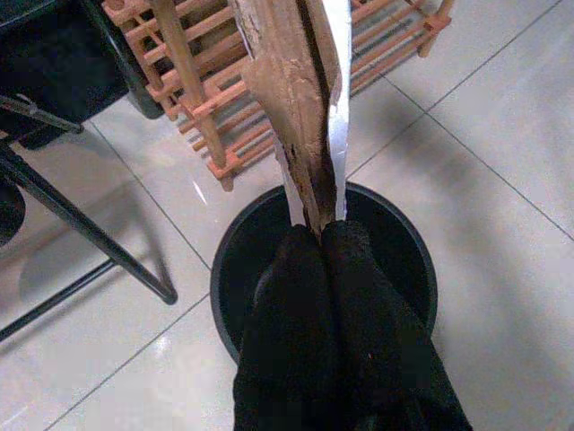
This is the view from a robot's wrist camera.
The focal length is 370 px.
Tell me the distance from the viewpoint to the spot at (319,277). Measure in inches.
Around 2.8 inches

What distance is there between the spot at (198,94) and the spot at (310,177), in inches?
Around 15.6 inches

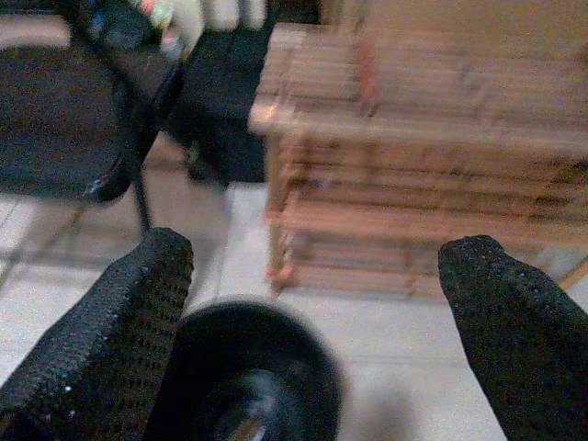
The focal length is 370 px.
Tell me the distance from the viewpoint to the spot at (450,129). Measure in inches.
Around 16.8 inches

What distance is there between the spot at (155,349) and the spot at (216,18), in inches?
Around 54.0 inches

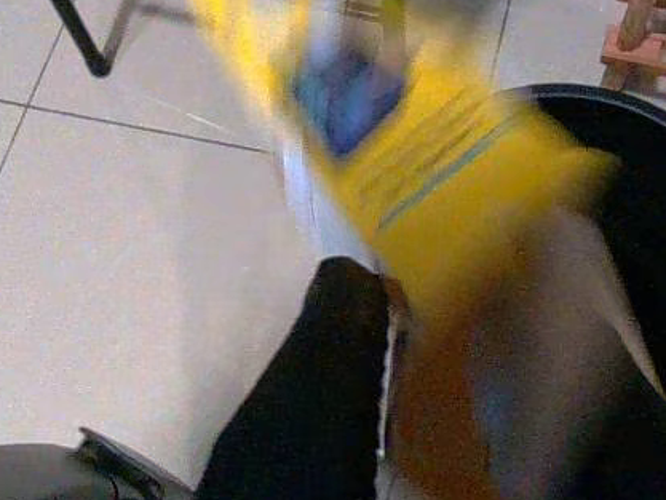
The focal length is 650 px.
Tell me the distance from the viewpoint to the spot at (483,111). Measure in inches.
Around 3.8 inches

What distance is there between the spot at (483,111) and the spot at (261,315), in inches?
Around 24.0 inches

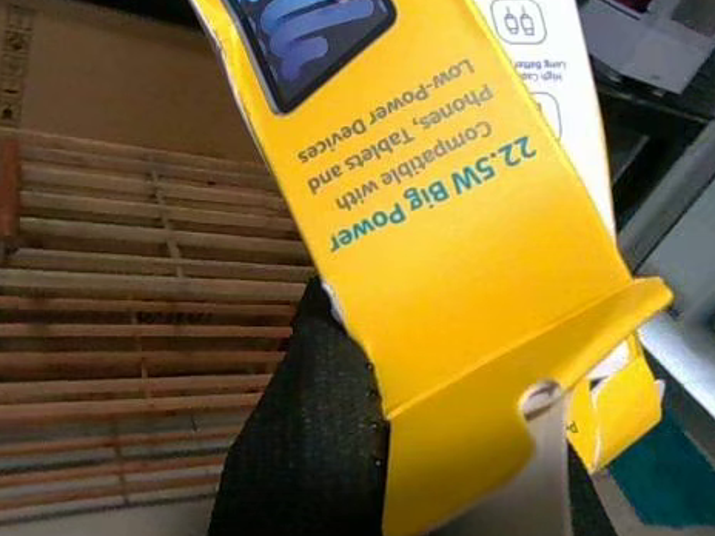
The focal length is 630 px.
Tell me the distance from the viewpoint to the spot at (335,496). Measure in inches.
Around 2.6 inches

What distance is there between the spot at (344,294) and the spot at (409,168), in inches?
Around 0.7 inches

